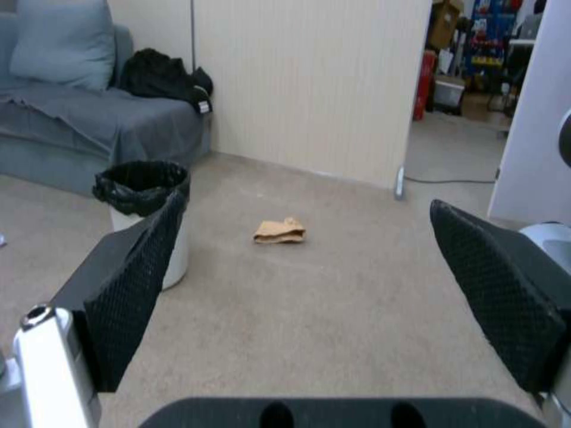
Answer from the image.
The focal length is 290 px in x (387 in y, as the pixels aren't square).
Identify whichever of pixel <405, 149> and pixel <81, 216> lies farther from the camera. Answer: pixel <405, 149>
i need the depth for pixel <395, 112>
[feet] Answer: 5.3
As seen in the photo, which lies farther from the camera: pixel <399, 73> or pixel <128, 163>? Answer: pixel <399, 73>
Determine the distance from pixel <395, 112> to pixel <399, 73>. [feet] Answer: 0.5
Looking at this photo, what's the depth of pixel <35, 151> in feet? Answer: 4.4
What distance separates pixel <520, 182> from the camera in feet? Answer: 4.8
